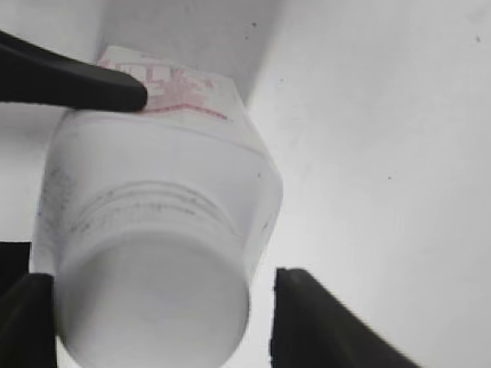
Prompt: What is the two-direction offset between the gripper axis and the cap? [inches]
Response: left by 0.1, up by 0.4

